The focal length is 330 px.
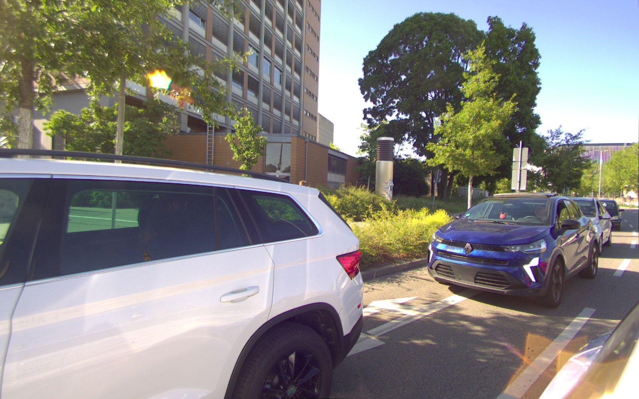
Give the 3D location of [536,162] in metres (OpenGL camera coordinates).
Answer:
(12.93, 1.89, -19.25)

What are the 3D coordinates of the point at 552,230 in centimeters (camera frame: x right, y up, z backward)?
(351, -49, -487)

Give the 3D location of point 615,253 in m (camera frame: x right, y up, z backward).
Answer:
(8.38, -1.54, -9.22)

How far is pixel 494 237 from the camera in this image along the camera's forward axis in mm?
4583

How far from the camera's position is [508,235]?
456cm

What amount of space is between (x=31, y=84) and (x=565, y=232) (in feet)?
24.5

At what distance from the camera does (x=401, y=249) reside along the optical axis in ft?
25.6

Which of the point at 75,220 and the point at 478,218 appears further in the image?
the point at 478,218

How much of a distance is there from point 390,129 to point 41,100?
118 feet

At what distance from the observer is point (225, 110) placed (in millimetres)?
4833

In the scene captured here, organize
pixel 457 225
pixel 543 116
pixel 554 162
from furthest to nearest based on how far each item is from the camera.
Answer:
pixel 543 116
pixel 554 162
pixel 457 225

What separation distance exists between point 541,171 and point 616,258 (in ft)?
41.2

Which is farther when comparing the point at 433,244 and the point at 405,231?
the point at 405,231

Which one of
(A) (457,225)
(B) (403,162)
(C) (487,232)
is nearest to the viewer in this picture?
(C) (487,232)

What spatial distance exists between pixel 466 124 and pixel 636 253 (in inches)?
228

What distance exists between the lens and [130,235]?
2.76 metres

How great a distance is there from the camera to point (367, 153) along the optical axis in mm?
22691

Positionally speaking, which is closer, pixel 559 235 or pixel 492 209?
pixel 559 235

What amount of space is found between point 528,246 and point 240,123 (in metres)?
14.8

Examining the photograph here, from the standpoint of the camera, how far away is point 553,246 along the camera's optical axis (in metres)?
4.54

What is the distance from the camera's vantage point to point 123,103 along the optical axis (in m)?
4.29

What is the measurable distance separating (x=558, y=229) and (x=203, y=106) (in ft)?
17.8

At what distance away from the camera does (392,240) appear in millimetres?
7154
